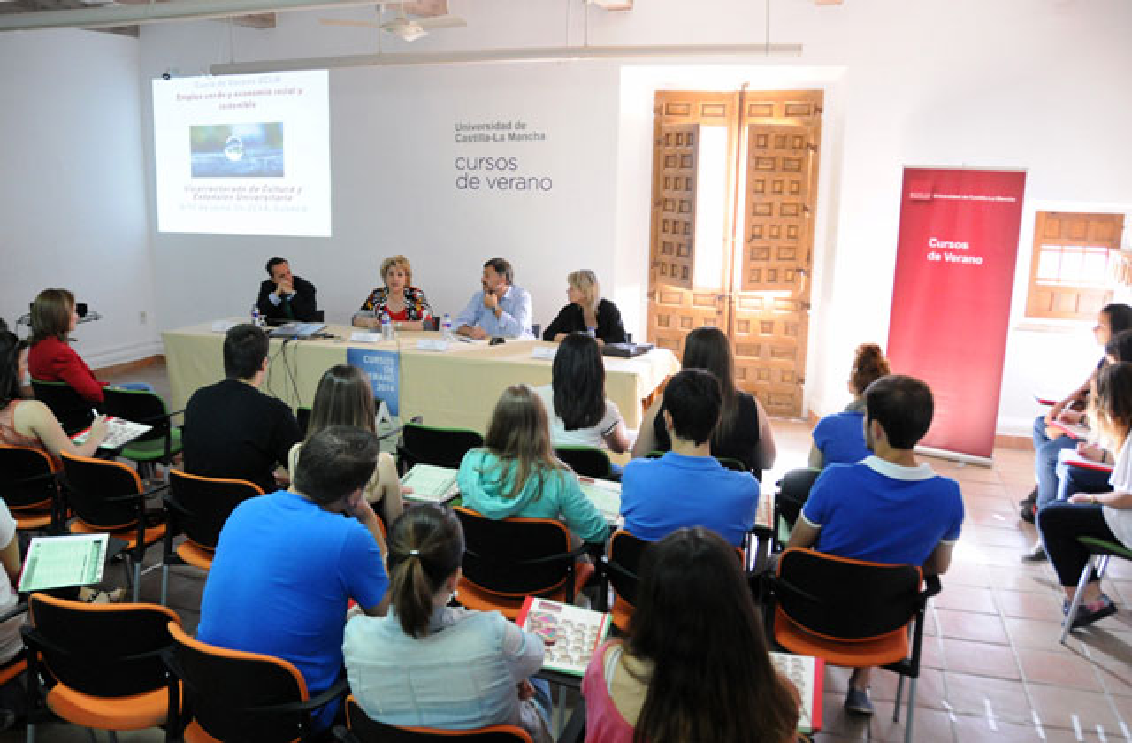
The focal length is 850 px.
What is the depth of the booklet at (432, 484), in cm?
315.8
